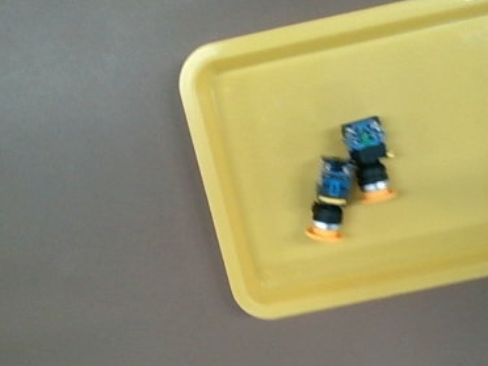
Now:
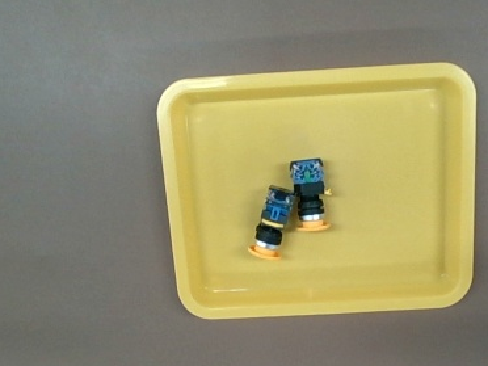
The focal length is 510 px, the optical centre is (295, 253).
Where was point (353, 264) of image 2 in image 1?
[425, 232]
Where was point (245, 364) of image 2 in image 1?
[316, 360]
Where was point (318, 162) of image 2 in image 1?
[375, 120]
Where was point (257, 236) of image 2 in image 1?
[315, 217]
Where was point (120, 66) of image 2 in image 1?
[125, 41]
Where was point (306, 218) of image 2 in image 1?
[368, 188]
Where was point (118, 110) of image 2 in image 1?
[131, 94]
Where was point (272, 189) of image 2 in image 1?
[326, 160]
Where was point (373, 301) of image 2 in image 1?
[454, 270]
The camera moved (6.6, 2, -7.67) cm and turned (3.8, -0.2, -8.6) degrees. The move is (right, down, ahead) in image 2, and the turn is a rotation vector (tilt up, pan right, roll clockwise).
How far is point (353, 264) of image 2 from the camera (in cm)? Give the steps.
In image 1: (425, 232)
Lens distortion: small
Without the rotation = (425, 232) rotated by (-3.8, 0.2, 8.6) degrees = (426, 286)
Parallax in x = 426 - 353 = 73 px
Pixels from centre = 426 - 295 = 131 px
Depth = (focal length · move right - pixels from centre · move ahead) / parallax = (510 · 6.6 - 131 · (-7.67)) / 73 = (3366 - (-1004.77)) / 73 = 4370.77 / 73 = 59.9 cm
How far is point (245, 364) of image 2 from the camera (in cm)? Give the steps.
In image 1: (316, 360)
Lens distortion: small
Without the rotation = (316, 360) rotated by (-3.8, 0.2, 8.6) degrees = (299, 398)
Parallax in x = 299 - 245 = 54 px
Pixels from centre = 299 - 295 = 4 px
Depth = (focal length · move right - pixels from centre · move ahead) / parallax = (510 · 6.6 - 4 · (-7.67)) / 54 = (3366 - (-30.68)) / 54 = 3396.68 / 54 = 62.9 cm
